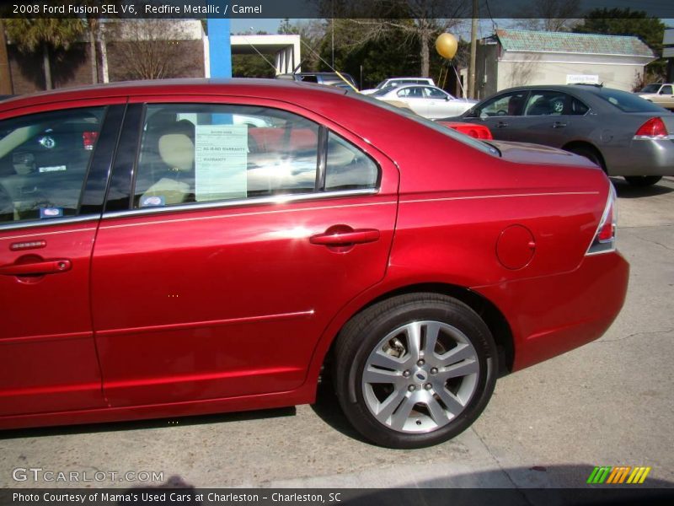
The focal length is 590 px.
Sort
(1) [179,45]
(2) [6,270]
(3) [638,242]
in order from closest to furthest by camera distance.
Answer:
(2) [6,270], (3) [638,242], (1) [179,45]

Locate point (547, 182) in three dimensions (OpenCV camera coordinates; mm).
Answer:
(1031, -345, 2914)

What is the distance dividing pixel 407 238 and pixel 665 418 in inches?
68.9

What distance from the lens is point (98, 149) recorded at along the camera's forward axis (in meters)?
2.63

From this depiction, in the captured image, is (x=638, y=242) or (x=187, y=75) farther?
(x=187, y=75)

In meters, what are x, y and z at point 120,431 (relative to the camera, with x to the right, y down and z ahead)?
(-1.10, 0.91, 3.03)

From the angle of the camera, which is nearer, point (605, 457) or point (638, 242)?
point (605, 457)

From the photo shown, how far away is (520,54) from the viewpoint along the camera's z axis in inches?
1409

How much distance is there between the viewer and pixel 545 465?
9.06 feet

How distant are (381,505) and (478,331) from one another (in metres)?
0.89

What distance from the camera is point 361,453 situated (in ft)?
9.37

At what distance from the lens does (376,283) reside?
2.61 meters

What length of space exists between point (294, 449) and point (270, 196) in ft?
4.04

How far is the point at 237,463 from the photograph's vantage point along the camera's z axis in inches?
109

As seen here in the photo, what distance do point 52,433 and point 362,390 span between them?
1618 mm

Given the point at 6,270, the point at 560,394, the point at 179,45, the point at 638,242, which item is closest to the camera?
the point at 6,270

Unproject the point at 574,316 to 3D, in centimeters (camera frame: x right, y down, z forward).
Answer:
(118, 32, 297)

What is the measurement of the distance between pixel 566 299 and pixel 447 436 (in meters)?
0.88

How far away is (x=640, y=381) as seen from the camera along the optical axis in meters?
3.48

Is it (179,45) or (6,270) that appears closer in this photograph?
(6,270)

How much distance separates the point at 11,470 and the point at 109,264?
3.69 ft

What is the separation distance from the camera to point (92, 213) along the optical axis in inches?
101

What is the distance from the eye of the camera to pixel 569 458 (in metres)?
2.81
